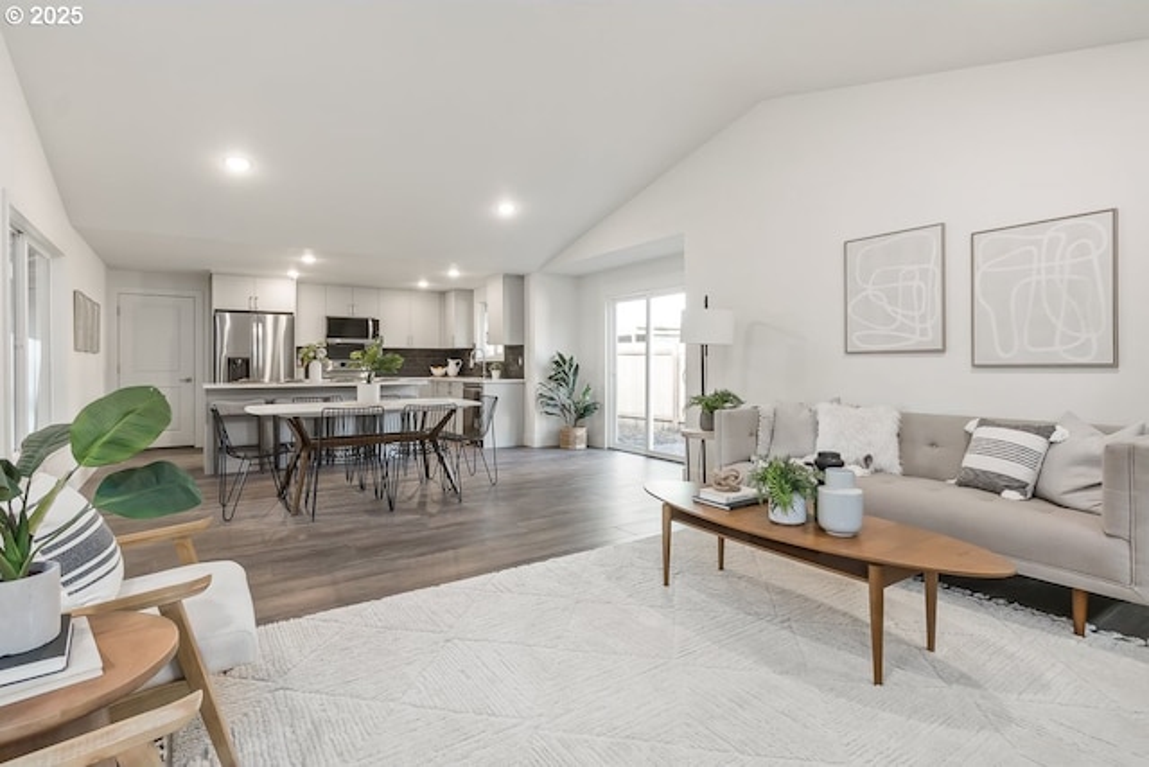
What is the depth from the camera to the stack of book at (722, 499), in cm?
282.8
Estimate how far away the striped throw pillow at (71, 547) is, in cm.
164.8
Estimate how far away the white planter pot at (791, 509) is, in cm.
250.6
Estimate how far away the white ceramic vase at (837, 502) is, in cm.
234.6
